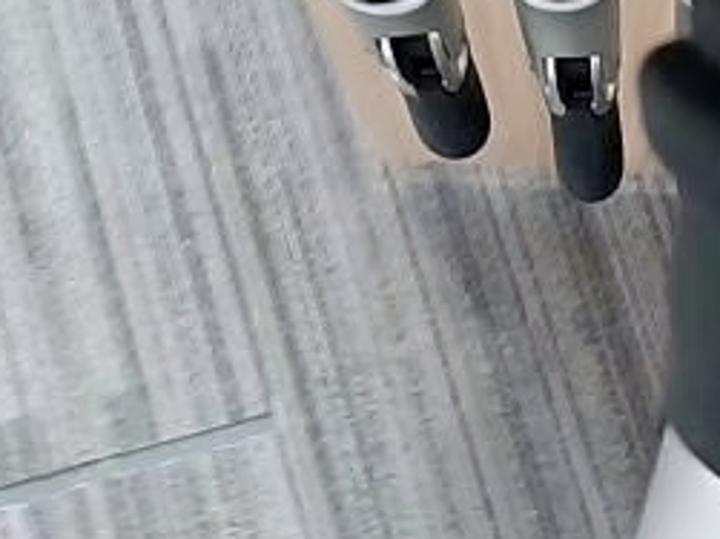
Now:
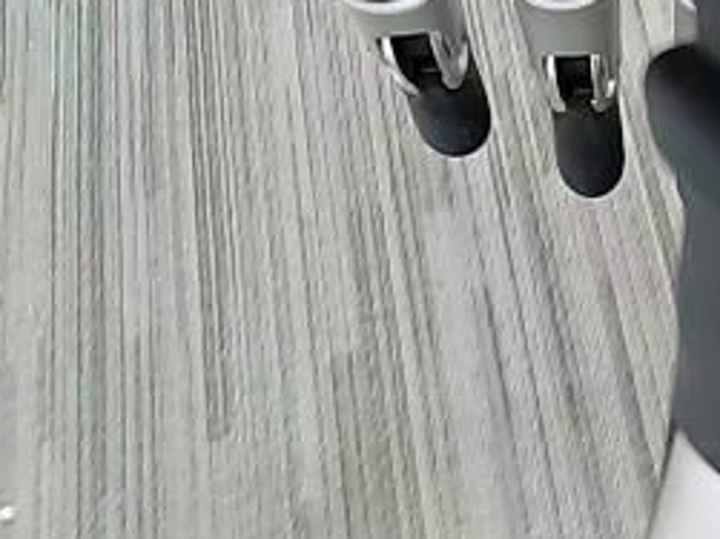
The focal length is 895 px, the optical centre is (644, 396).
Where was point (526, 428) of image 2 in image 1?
out of view
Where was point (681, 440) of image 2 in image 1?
on the gripper
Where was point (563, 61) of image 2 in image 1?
on the gripper
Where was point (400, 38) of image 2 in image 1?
on the gripper
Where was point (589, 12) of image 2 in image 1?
on the gripper
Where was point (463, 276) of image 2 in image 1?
out of view
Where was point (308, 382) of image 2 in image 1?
out of view
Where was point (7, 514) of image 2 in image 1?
out of view
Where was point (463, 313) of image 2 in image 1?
out of view
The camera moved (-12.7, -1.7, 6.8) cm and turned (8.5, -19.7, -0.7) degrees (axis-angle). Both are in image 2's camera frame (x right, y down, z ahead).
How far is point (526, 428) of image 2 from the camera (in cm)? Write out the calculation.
Match in image 1: out of view, so can't triangulate
Depth ≈ 63.9 cm
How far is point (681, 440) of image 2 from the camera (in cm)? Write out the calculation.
Match in image 1: it moves with the camera, so can't triangulate
Depth ≈ 8.1 cm
